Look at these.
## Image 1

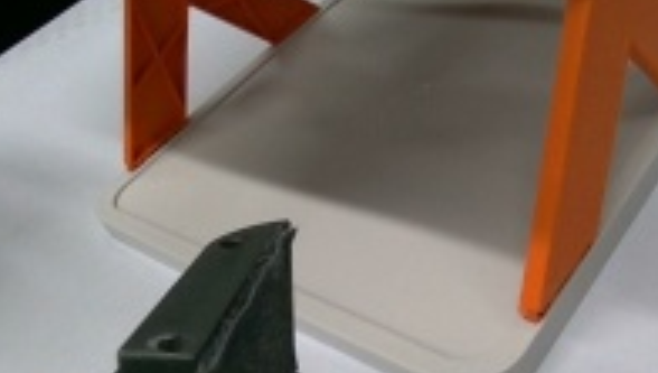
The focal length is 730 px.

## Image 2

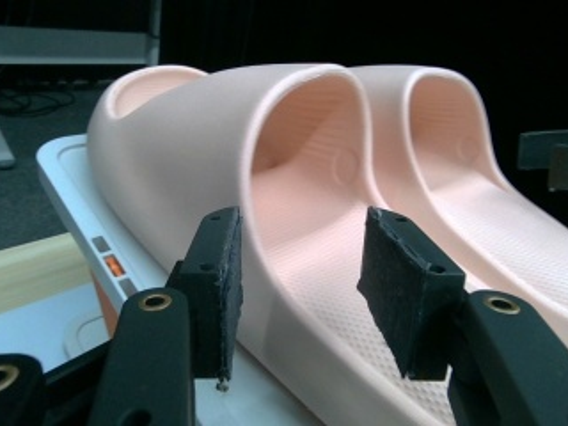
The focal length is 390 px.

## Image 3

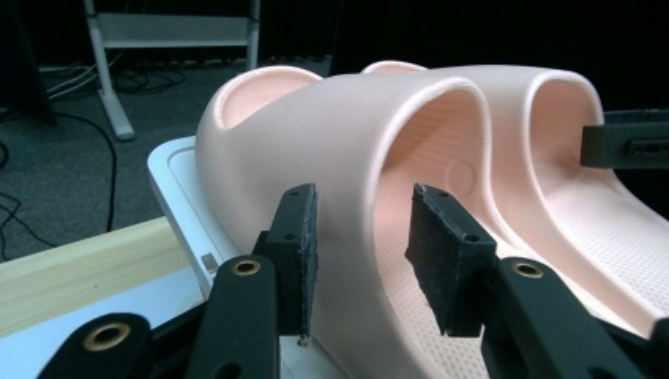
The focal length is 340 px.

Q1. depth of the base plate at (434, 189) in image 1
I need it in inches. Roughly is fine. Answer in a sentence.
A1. In camera coordinates, the base plate at (434, 189) in image 1 has a depth of 11 in.

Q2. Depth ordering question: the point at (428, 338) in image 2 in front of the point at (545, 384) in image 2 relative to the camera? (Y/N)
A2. N.

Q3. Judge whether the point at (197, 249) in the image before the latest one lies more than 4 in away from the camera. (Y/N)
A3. N.

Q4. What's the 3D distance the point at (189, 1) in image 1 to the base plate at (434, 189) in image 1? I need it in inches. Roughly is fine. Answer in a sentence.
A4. The distance of the point at (189, 1) in image 1 from the base plate at (434, 189) in image 1 is about 7 in.

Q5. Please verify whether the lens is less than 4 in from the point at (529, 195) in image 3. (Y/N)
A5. N.

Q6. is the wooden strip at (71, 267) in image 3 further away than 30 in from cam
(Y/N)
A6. N.

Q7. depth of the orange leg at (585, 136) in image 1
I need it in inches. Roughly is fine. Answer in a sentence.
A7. The depth at the orange leg at (585, 136) in image 1 is 8 in.

